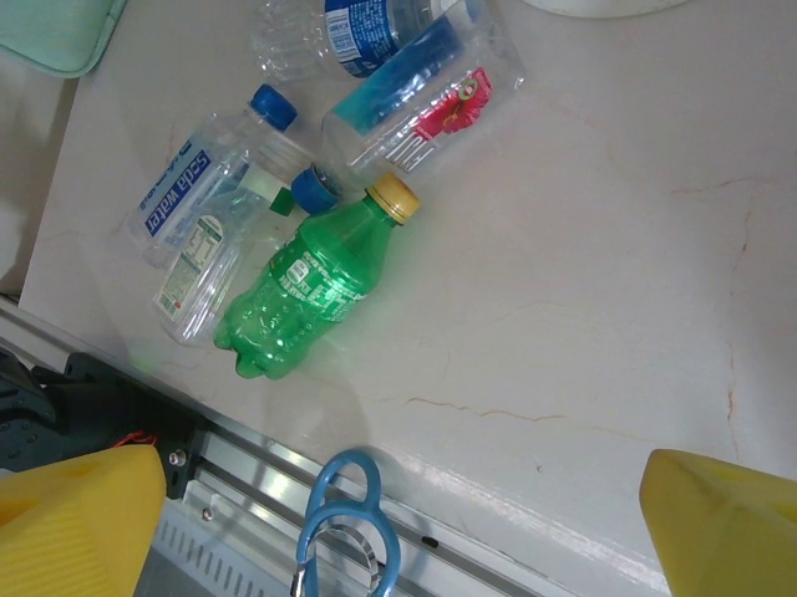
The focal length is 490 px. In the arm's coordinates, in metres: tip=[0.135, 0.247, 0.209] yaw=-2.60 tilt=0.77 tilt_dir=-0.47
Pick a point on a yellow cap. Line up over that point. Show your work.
Yellow cap: at (394, 198)
Spot straight below the gripper: (568, 414)
Gap right in the picture ≈ -0.085 m
Gap up in the picture ≈ 0.123 m
Picture right, in the arm's axes = (cos(yaw), sin(yaw)) = (cos(-2.60), sin(-2.60)) = (-0.857, -0.516)
Picture up, in the arm's axes = (-sin(yaw), cos(yaw)) = (0.516, -0.857)
Move = gap right · picture right + gap up · picture up = -0.085 · (-0.857, -0.516) + 0.123 · (0.516, -0.857) = (0.136, -0.062) m
New position = tip + move = (0.135, 0.247) + (0.136, -0.062) = (0.271, 0.185) m
Distance to move = √(0.136² + (-0.062)²) = 0.149 m
Lined up to begin with (within 0.02 m)? 0.149 ≥ 0.02, so no
